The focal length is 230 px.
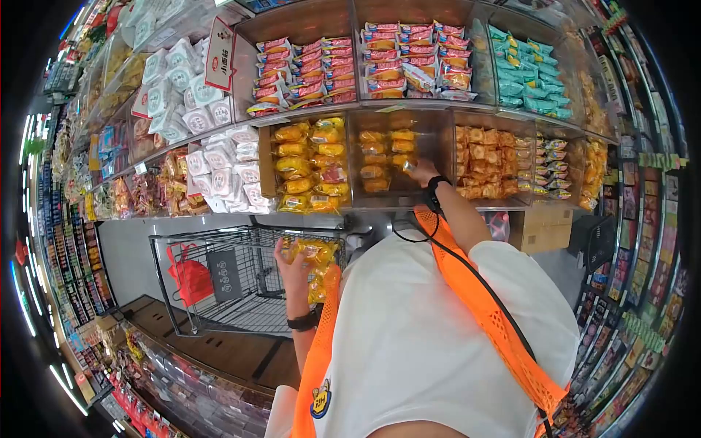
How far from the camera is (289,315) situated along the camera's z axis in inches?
17.70

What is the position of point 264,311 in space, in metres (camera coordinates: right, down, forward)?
(-0.435, 0.455, 0.969)

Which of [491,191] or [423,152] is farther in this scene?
[423,152]

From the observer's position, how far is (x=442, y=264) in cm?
38.9

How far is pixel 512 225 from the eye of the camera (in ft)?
2.80

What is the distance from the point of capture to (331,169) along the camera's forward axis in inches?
24.63

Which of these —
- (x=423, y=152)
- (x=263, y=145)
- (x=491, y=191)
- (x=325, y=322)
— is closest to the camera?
(x=325, y=322)

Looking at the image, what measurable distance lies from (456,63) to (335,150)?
41.8cm

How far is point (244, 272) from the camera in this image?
1.03m

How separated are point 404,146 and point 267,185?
0.47 m

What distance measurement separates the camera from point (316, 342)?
34.5 cm

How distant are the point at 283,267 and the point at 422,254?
1.011ft

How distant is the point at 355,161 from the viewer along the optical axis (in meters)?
0.76

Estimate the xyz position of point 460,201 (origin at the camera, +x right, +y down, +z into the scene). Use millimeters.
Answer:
(239, -38, 460)

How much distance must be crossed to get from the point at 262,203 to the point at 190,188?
10.99 inches

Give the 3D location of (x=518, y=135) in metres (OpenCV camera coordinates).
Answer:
(0.622, -0.315, 0.637)

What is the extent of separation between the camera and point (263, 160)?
57.8 cm

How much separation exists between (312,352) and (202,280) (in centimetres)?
73.4

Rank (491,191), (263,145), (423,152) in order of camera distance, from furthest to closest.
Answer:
(423,152)
(491,191)
(263,145)

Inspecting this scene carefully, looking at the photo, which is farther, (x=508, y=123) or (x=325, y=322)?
(x=508, y=123)

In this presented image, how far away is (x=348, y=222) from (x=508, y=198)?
896 mm

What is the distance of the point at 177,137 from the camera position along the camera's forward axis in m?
0.47
